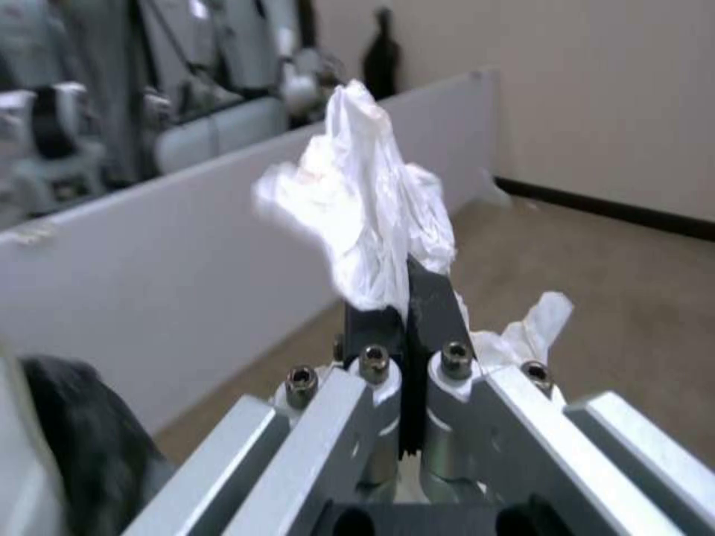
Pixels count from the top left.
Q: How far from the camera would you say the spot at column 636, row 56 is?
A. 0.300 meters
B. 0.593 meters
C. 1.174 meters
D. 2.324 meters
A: C
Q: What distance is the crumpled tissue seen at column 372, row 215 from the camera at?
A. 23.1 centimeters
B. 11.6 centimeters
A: B
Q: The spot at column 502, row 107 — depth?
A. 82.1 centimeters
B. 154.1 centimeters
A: B
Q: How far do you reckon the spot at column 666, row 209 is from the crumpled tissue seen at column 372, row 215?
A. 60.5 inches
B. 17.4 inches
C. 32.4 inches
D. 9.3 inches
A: A
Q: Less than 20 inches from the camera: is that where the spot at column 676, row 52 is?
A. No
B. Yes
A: A
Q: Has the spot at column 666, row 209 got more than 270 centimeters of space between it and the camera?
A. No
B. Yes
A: A
